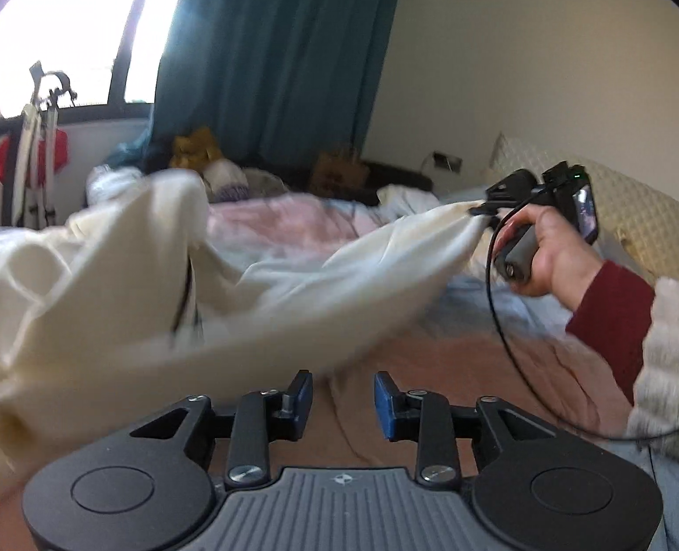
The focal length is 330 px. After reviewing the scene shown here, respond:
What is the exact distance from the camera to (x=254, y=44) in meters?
1.376

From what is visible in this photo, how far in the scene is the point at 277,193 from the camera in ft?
4.316

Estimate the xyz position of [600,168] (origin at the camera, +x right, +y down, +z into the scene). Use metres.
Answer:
(1.137, -0.500, 1.049)

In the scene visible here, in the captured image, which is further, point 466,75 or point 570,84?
point 466,75

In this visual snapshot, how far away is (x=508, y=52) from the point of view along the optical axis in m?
1.309

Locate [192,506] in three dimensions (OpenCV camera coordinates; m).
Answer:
(-0.027, 0.041, 0.044)

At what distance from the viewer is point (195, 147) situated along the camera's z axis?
1.163 metres

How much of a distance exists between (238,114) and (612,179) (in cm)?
181.6

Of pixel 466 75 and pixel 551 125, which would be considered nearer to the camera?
pixel 551 125

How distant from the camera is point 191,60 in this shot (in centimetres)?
116.6

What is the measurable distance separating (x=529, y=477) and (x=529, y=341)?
0.447 meters

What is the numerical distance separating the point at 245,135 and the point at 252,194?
0.621m

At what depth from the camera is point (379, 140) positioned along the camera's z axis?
2.082 m

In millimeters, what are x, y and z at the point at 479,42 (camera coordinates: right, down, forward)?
(793, -1369, 1416)

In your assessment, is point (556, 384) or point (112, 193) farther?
point (112, 193)

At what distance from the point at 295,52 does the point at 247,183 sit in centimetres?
100.3

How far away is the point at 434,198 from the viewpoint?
965mm

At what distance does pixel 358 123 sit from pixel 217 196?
137.5 centimetres

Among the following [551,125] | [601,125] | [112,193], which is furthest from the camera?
[551,125]

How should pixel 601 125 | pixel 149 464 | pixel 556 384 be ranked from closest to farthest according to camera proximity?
pixel 149 464 < pixel 556 384 < pixel 601 125

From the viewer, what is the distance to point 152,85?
4.229ft

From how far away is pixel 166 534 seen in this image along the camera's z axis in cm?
3.6

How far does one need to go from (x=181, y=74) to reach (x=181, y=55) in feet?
0.320
